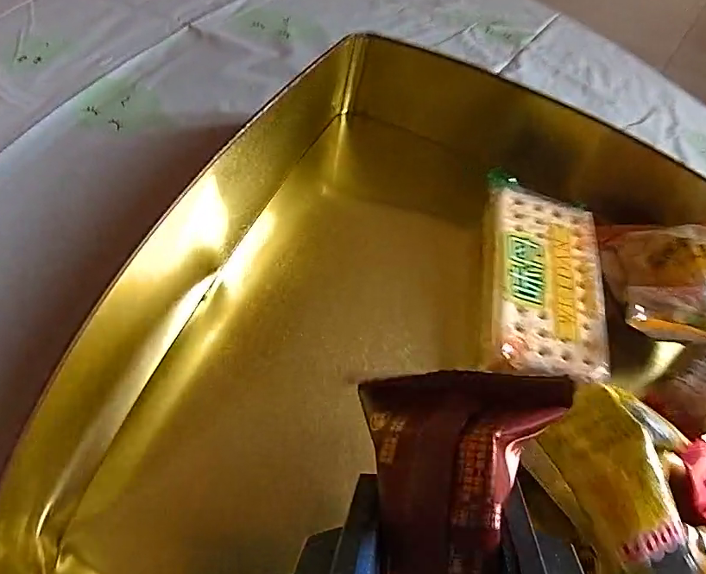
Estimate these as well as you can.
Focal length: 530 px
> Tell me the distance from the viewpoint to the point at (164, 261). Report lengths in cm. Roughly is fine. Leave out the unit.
17
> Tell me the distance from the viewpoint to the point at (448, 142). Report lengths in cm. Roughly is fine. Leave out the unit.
27
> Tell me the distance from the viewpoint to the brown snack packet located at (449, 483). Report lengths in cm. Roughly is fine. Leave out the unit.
9
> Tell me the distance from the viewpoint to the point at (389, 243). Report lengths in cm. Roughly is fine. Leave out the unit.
23
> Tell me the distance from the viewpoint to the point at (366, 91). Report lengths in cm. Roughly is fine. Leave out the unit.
26
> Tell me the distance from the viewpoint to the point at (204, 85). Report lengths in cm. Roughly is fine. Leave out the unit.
28
